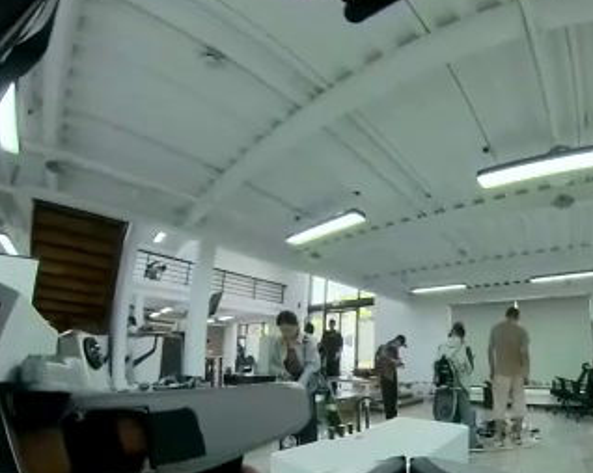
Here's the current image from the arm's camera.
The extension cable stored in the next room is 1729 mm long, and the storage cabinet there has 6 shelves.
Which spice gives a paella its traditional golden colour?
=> Saffron
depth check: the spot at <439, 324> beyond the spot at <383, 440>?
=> yes
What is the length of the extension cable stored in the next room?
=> The extension cable is 1729 mm long.
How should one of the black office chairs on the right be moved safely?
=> Hold it firmly by the backrest and roll it slowly, keeping clear of people and anything lying on the floor.
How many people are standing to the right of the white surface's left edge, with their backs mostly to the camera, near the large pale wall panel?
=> Two people are standing there with their backs mostly to the camera.
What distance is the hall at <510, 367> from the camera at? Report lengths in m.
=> 2.46
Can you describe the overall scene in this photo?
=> The photo shows a bright, spacious indoor hall with a high white ceiling and a railed upper level. Several people are standing around in the background, near tables and equipment. A grey, rounded object and a white surface are in the foreground.
